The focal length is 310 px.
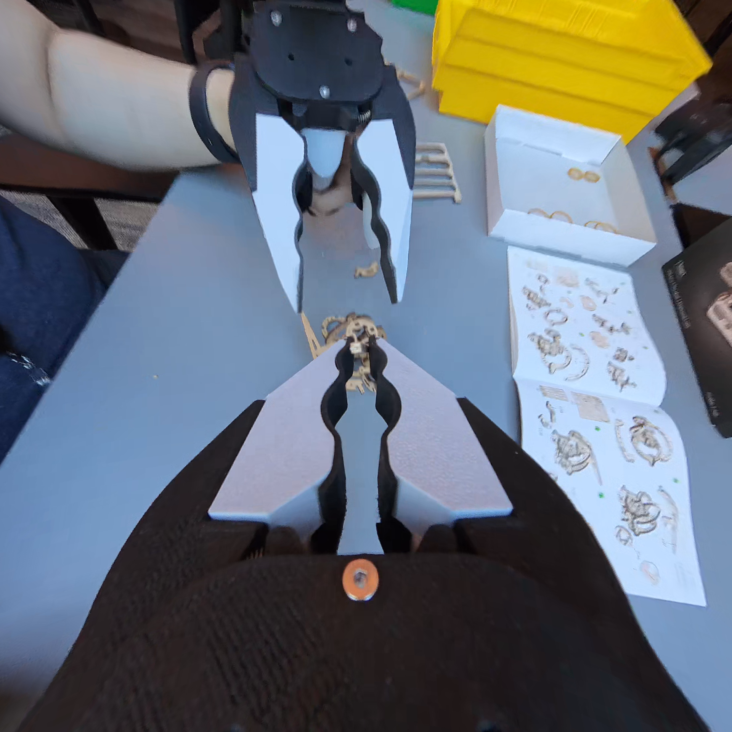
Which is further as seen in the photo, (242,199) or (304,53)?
(242,199)

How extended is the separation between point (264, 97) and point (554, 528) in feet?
0.723

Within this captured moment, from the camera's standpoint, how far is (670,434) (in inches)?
10.19

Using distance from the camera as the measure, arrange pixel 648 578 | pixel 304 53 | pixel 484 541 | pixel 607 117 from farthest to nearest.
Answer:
pixel 607 117
pixel 648 578
pixel 304 53
pixel 484 541

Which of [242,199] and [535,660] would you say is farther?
[242,199]

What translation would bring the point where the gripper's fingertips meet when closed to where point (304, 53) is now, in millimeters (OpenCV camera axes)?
(-31, -153, 10)

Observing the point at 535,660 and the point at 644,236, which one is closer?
the point at 535,660

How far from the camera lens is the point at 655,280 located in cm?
34.6

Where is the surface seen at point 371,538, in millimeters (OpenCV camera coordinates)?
(4, 117, 209)

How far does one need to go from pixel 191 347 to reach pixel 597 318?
0.376 meters

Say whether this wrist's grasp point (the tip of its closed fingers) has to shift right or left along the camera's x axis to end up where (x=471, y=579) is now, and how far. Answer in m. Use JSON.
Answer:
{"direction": "right", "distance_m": 0.019}

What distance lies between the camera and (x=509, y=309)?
11.89 inches

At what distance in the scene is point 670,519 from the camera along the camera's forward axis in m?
0.238

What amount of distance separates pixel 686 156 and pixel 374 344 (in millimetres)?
559

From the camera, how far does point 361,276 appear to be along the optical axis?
292 millimetres

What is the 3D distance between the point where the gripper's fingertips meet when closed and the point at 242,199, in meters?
0.252

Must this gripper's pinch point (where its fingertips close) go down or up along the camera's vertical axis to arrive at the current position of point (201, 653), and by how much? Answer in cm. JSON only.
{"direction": "down", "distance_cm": 5.3}

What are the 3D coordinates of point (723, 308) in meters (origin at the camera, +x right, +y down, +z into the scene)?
(0.333, -0.053, 0.286)

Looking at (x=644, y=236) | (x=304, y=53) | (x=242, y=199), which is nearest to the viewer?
(x=304, y=53)

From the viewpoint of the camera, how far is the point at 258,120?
0.161 meters

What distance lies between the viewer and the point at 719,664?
20.7cm

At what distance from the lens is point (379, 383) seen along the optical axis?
10.3 cm

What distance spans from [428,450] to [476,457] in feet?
0.039

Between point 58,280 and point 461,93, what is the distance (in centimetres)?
49.5

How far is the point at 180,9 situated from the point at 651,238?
1.271m

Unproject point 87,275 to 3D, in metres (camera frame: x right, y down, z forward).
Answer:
(-0.291, -0.094, 0.321)

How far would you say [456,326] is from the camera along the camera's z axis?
28.5cm
